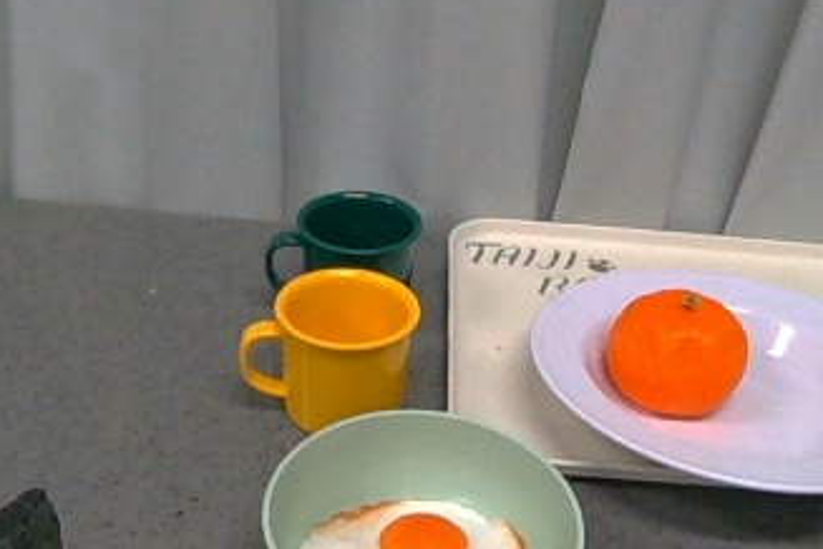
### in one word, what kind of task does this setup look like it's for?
tableware

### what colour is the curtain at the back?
light grey

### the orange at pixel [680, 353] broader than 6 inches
No

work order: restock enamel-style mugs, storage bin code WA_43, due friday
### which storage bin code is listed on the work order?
WA_43

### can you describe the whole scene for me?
a grey speckled tabletop sits in front of a pleated curtain. on it are a dark green mug, a yellow mug and a pale green bowl with what looks like a fried egg in it. to the right, a cream tray with some lettering holds a pale lilac plate with a round orange fruit on it.

